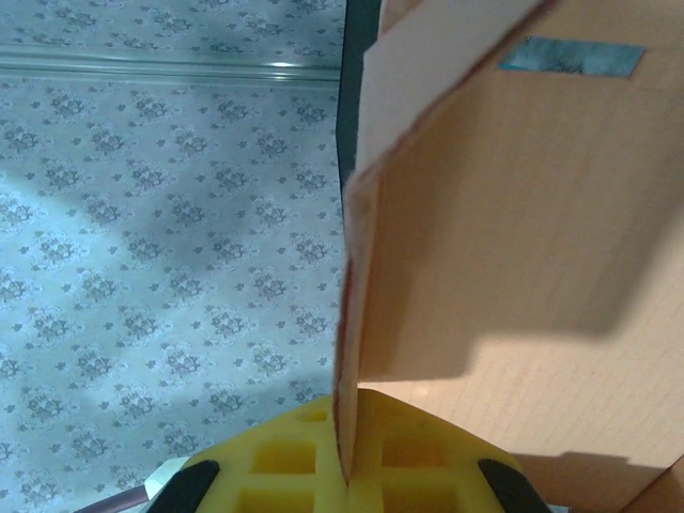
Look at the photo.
Looking at this photo, what's the depth of the point at (164, 378)? Give it in mm. -> I'd estimate 622 millimeters.
Depth estimate for the point at (266, 125), please. Give it in mm. -> 689 millimeters or so.
Tell me the distance between the camera and the point at (156, 150). Give it in mm. -> About 665 millimeters from the camera.
I'd like the distance from the camera to the point at (253, 78). Give it in mm. -> It's roughly 689 millimeters from the lens.
Looking at this photo, what's the depth of the point at (184, 253)? Give it in mm. -> 650 millimeters.
